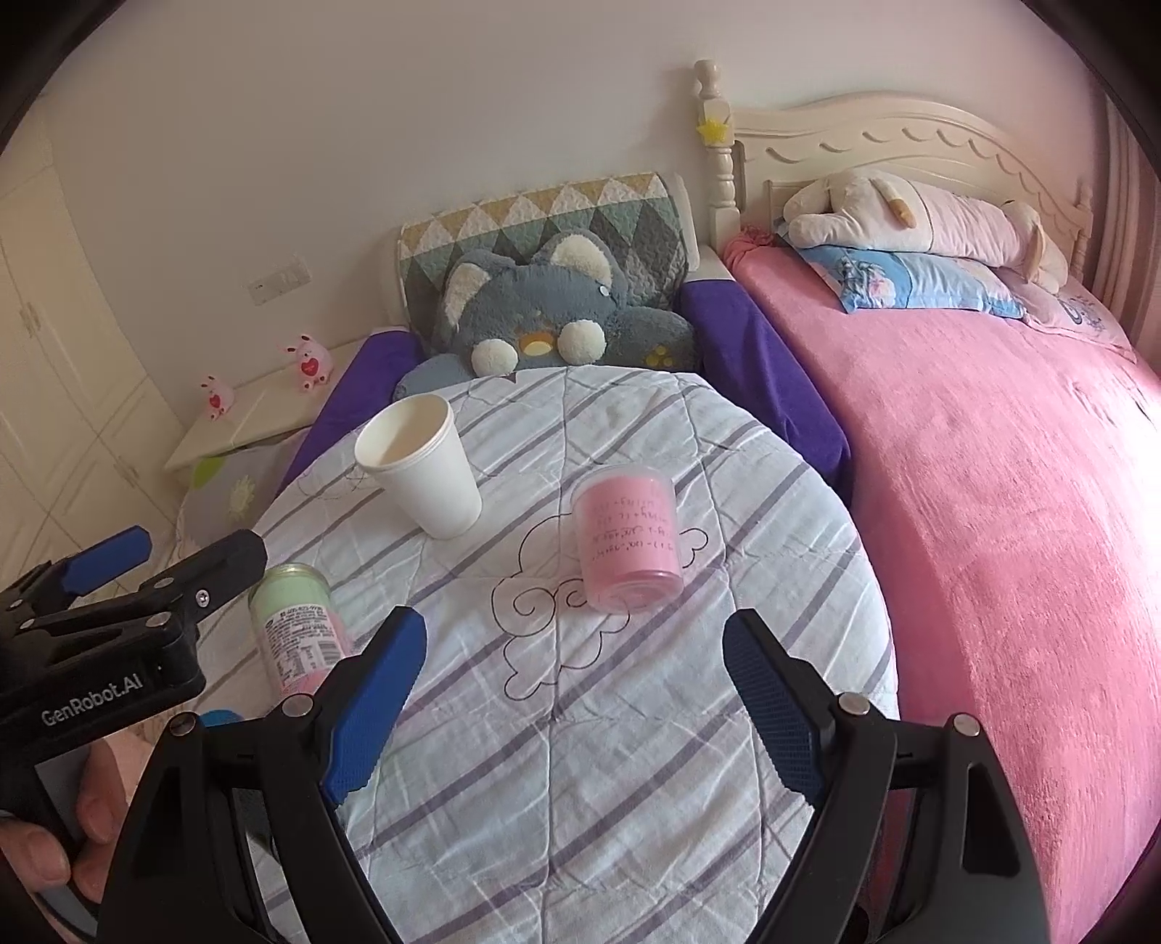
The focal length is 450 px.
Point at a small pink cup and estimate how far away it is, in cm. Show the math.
Position in the image: (622, 506)
Edges: (578, 543), (677, 533)
Size in pixels = √((677 − 578)² + (543 − 533)²) = 100 px
True size ≈ 5.6 cm
Depth = focal length × true size ÷ size in pixels = 450 × 5.6 ÷ 100 = 25.2 cm
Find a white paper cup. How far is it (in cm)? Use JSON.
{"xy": [437, 473], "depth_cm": 28.1}
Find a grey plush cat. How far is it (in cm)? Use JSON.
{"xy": [558, 309], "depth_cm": 83.2}
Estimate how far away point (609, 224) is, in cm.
85.7
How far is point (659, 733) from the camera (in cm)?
21.0
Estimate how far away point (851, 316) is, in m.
0.690
